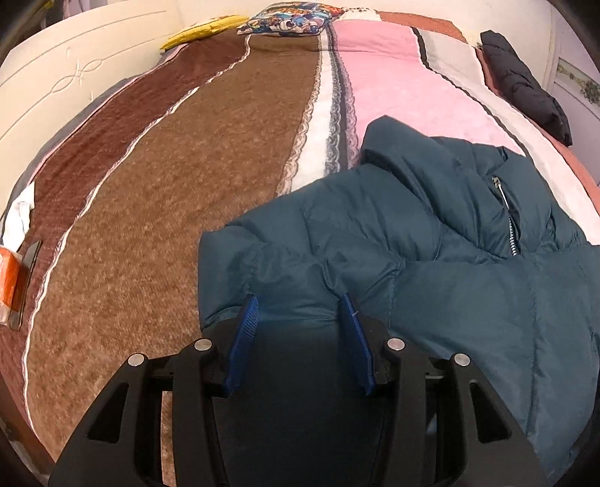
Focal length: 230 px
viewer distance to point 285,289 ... 4.6 inches
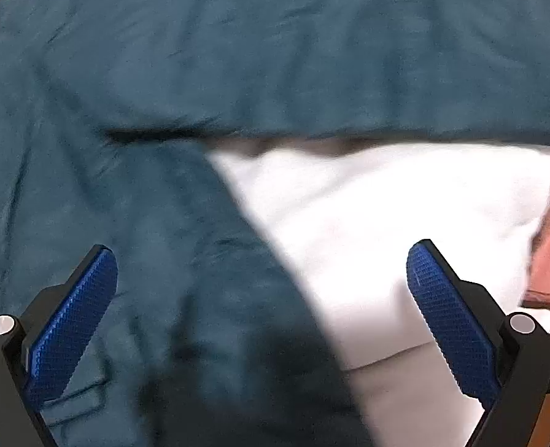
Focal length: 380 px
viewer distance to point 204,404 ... 6.2 inches
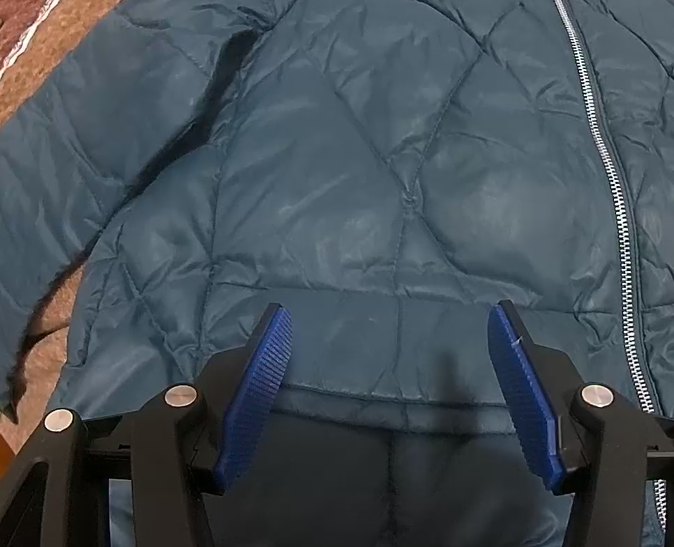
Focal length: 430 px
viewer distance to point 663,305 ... 6.8 inches
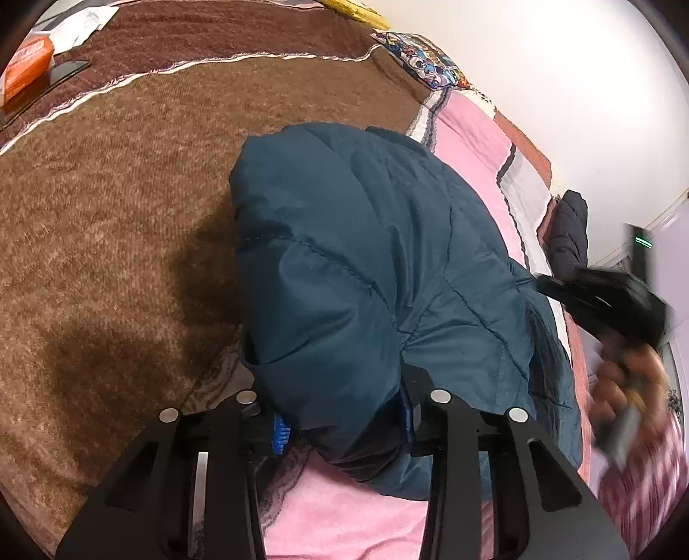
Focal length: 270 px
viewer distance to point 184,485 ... 1.8 inches
